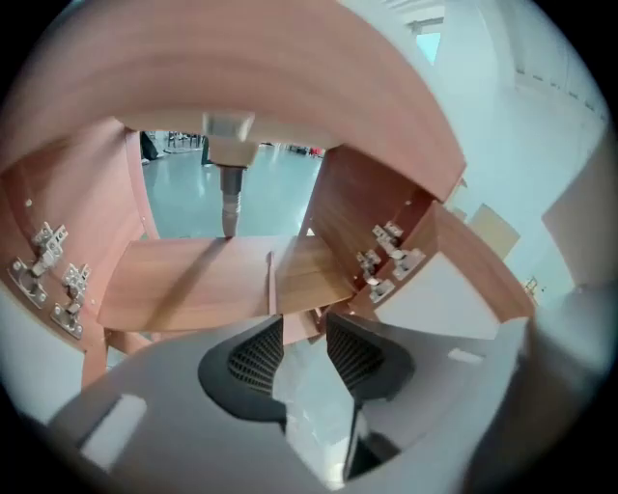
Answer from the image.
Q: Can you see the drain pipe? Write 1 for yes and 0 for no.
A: 1
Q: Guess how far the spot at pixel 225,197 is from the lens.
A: The estimated depth of the spot at pixel 225,197 from the camera is 231 millimetres.
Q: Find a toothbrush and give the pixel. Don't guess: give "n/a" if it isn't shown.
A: n/a
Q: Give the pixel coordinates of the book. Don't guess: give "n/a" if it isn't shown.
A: n/a
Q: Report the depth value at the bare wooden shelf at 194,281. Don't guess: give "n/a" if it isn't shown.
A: The bare wooden shelf at 194,281 appears at a camera distance of 234 millimetres.
